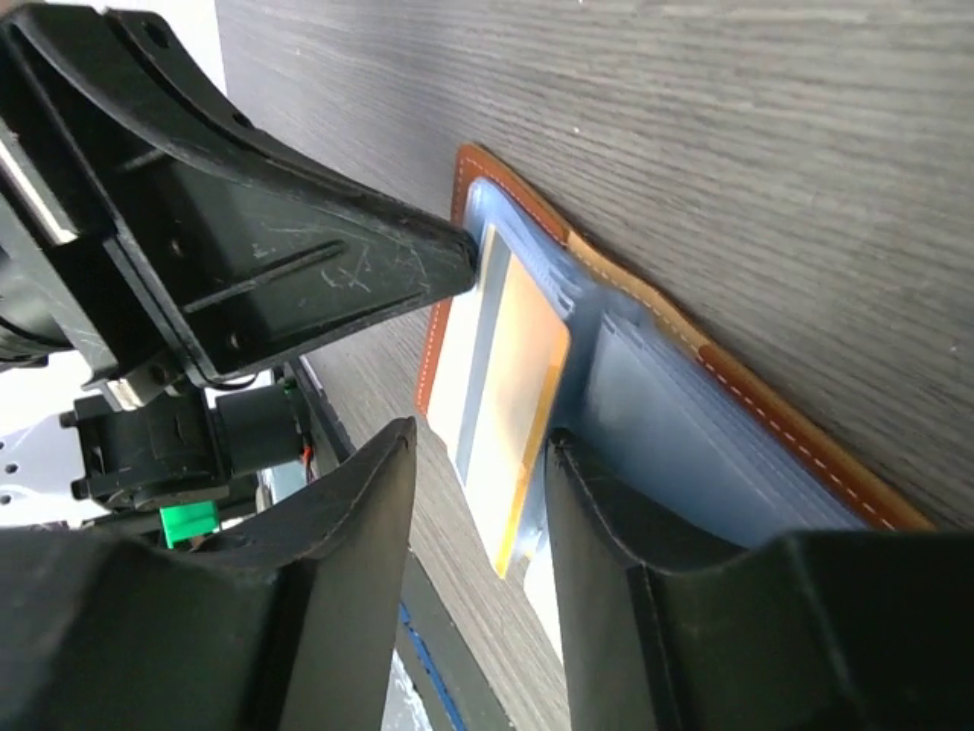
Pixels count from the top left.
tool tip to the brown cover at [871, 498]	0.085 m
